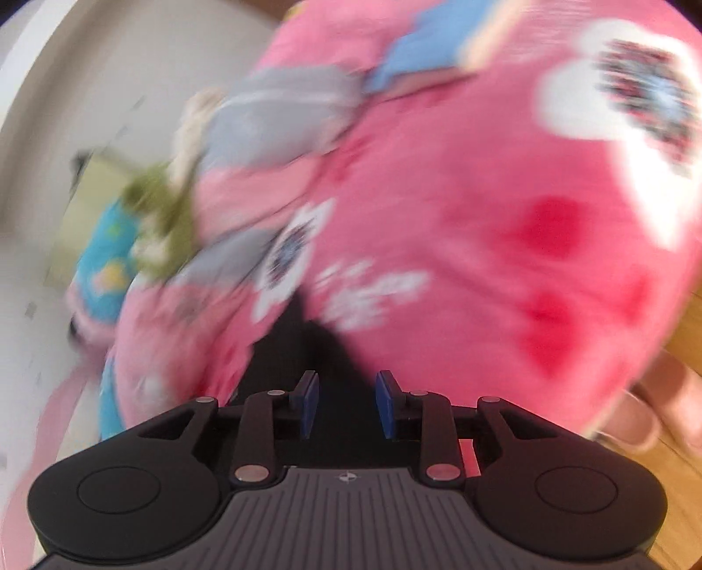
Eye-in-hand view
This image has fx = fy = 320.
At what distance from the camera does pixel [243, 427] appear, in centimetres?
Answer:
7.3 cm.
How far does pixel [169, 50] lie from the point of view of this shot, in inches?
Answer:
67.5 in.
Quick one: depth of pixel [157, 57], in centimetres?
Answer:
170.4 cm.
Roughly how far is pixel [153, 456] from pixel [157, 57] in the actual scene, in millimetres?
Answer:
2939 mm.
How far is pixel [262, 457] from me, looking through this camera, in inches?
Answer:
2.4 in.
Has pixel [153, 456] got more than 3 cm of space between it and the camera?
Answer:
Yes.
